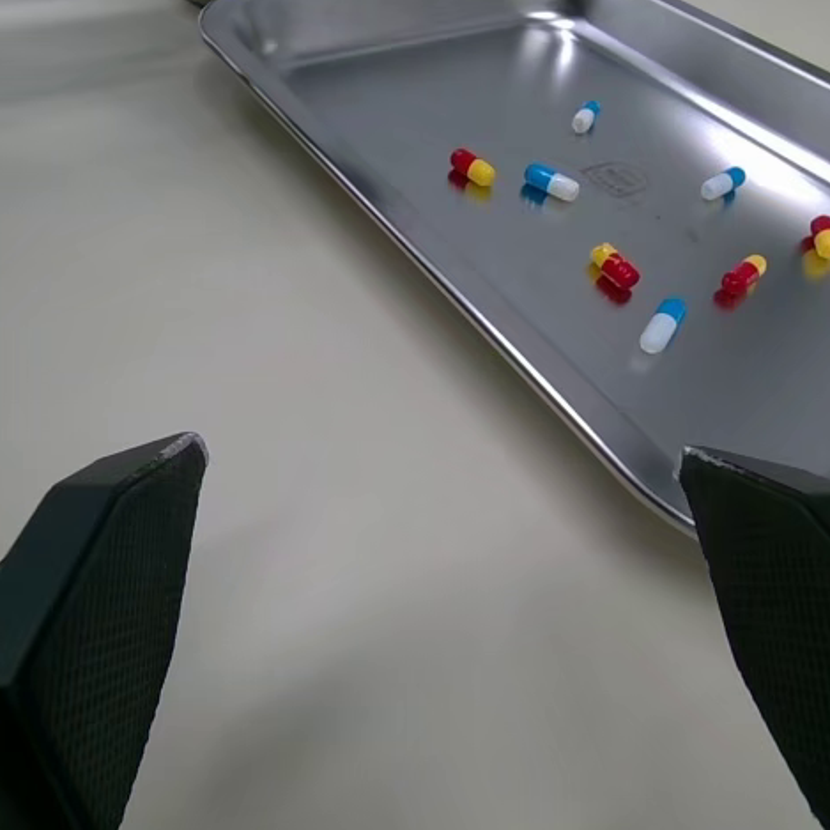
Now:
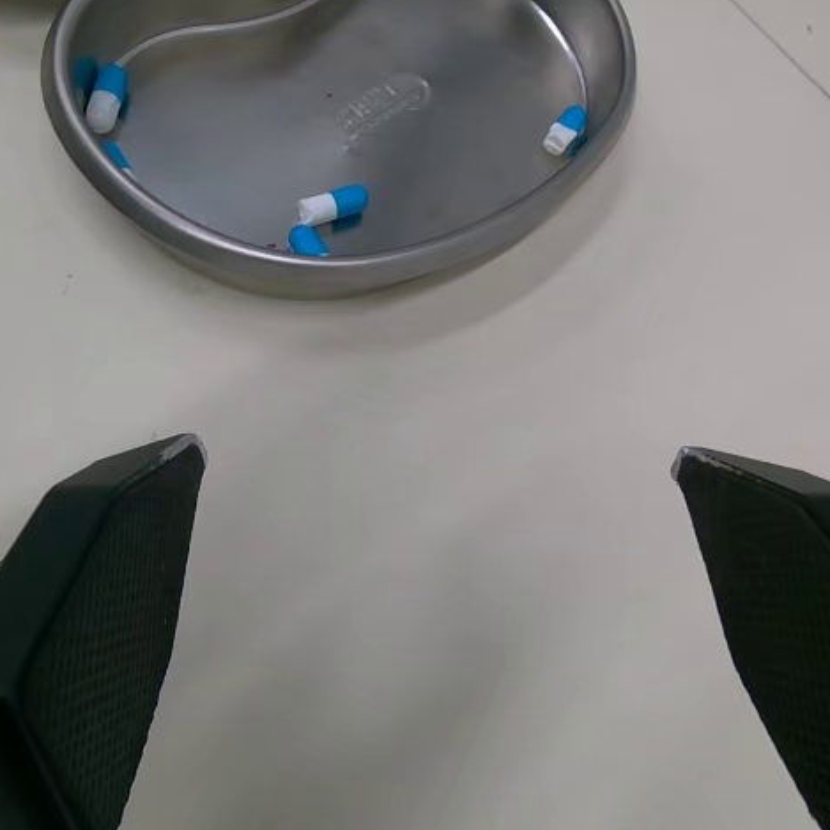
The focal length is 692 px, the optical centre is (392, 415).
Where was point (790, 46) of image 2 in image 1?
out of view
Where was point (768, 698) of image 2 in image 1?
on the gripper
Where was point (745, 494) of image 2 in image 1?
on the gripper
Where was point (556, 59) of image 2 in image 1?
out of view
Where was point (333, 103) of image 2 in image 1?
out of view
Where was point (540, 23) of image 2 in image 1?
out of view
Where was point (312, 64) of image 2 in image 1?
out of view
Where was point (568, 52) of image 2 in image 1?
out of view
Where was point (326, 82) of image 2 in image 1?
out of view
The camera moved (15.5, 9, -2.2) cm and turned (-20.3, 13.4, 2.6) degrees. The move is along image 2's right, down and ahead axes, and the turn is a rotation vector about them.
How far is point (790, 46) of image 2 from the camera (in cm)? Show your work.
Match in image 1: out of view, so can't triangulate
Depth ≈ 27.8 cm
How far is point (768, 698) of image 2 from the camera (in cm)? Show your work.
Match in image 1: it moves with the camera, so can't triangulate
Depth ≈ 7.8 cm
